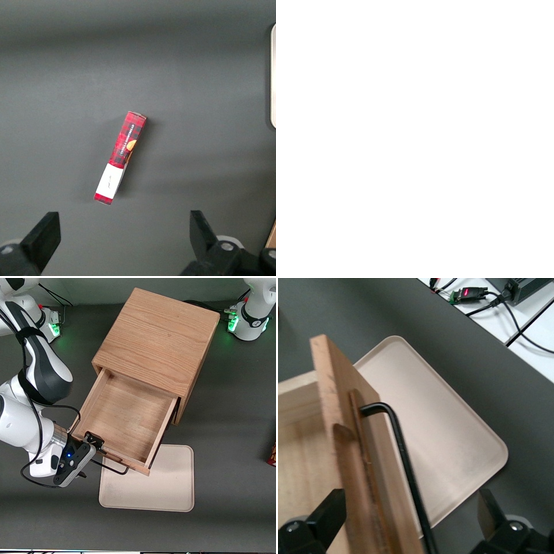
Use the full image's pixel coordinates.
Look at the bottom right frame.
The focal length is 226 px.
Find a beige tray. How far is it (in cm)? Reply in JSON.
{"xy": [449, 444], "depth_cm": 45.4}
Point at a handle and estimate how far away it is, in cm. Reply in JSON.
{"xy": [407, 463], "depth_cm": 19.3}
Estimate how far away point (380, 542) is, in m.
0.172
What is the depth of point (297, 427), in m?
0.291
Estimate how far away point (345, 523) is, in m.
0.143
